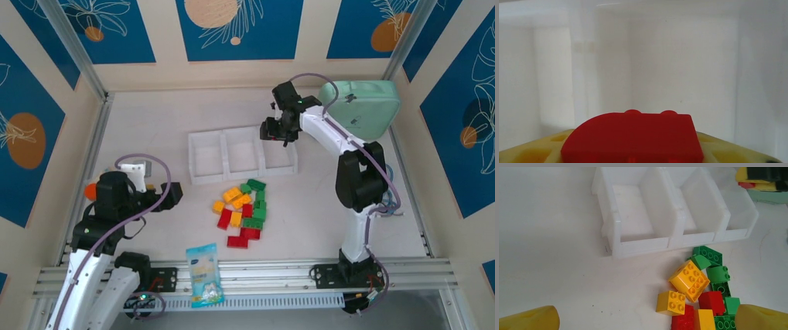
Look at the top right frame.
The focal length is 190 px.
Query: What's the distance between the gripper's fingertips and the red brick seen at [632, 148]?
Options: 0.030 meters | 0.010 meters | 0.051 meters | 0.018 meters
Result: 0.030 meters
